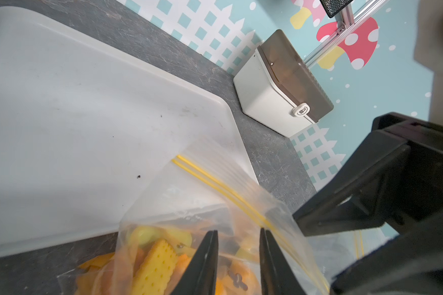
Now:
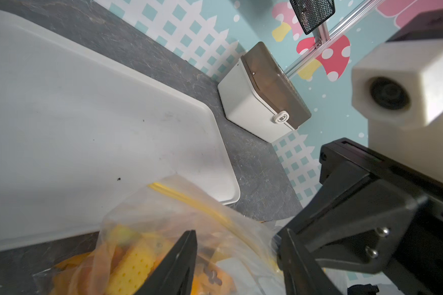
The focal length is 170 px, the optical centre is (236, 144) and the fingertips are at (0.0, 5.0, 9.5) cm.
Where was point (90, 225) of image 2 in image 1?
[111, 225]
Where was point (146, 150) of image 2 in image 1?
[164, 146]
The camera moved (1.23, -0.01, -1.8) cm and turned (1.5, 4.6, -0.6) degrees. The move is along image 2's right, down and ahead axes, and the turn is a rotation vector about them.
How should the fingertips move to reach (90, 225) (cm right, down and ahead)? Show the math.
Same point in image 1: (111, 225)
Lens distortion: small, but non-square pixels can throw off triangulation
Estimated depth ≈ 17.7 cm
Right of the camera ≈ -15.4 cm
Down from the camera ≈ 8.0 cm
From the fingertips = (right, down, depth) − fingertips = (-15.4, 8.0, 17.7) − (0.0, 5.0, 9.5) = (-15.4, 3.0, 8.2) cm
Between the fingers? no
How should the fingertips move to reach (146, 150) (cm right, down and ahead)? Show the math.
Same point in image 1: (164, 146)
Lens distortion: small
Without the rotation = (164, 146) rotated by (-1.5, -4.6, 0.6) degrees = (147, 150)
Shift in x = 147 − 146 = 1 px, too small to triangulate
Estimated depth ≈ 27.4 cm
Right of the camera ≈ -14.7 cm
Down from the camera ≈ 0.9 cm
From the fingertips = (right, down, depth) − fingertips = (-14.7, 0.9, 27.4) − (0.0, 5.0, 9.5) = (-14.7, -4.1, 17.9) cm
Between the fingers? no
